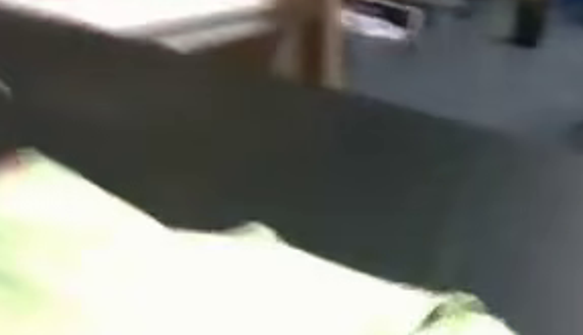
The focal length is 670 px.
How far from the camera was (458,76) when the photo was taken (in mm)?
4072

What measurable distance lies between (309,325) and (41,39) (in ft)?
1.843

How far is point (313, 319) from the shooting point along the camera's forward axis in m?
0.309

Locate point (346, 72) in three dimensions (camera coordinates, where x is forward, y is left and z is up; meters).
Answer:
(3.882, -0.321, 0.535)

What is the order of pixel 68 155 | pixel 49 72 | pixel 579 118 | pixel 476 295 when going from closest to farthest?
pixel 476 295 → pixel 68 155 → pixel 49 72 → pixel 579 118

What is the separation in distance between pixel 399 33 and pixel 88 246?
472.3 centimetres

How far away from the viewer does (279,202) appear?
1.451 ft

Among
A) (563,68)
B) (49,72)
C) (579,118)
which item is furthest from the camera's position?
(563,68)

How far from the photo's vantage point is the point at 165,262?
349 millimetres

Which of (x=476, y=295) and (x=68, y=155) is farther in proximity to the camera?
(x=68, y=155)

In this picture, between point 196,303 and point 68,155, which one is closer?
point 196,303

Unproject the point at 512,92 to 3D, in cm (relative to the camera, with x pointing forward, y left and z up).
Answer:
(384.6, -129.7, 44.7)

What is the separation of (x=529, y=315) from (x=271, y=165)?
8.98 inches

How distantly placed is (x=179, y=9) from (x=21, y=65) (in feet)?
1.331

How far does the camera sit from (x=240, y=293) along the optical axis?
32.6cm

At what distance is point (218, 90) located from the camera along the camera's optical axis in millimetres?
649

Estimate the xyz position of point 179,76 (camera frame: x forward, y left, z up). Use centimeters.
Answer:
(67.9, 10.3, 8.5)

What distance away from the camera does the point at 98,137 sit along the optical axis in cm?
52.6

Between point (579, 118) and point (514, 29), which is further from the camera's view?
point (514, 29)

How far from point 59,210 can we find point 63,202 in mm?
11

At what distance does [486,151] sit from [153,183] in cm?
26.9

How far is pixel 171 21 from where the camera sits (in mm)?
991

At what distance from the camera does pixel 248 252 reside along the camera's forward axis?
0.363 meters
